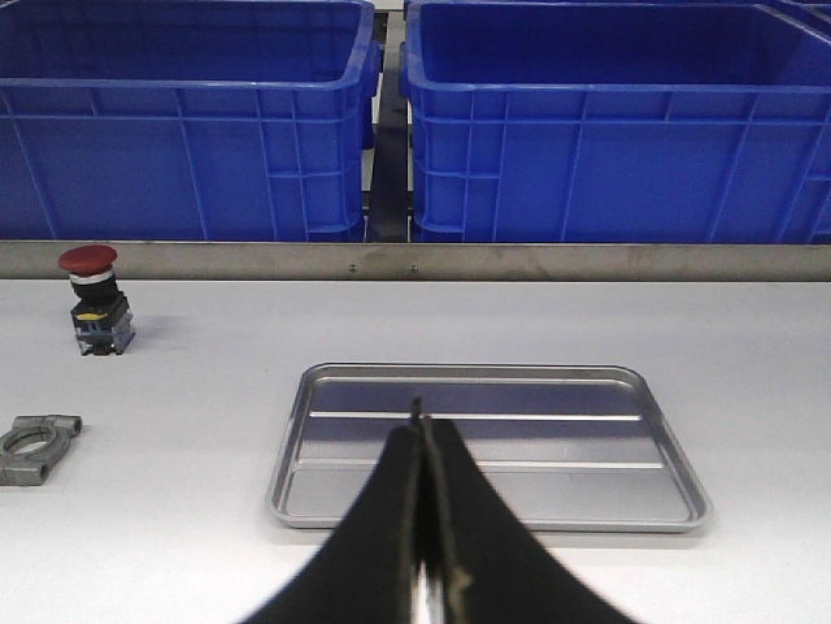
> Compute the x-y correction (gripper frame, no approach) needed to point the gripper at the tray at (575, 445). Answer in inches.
Right 3.8 inches / down 5.9 inches
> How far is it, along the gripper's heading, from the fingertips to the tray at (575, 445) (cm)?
About 23.2 centimetres
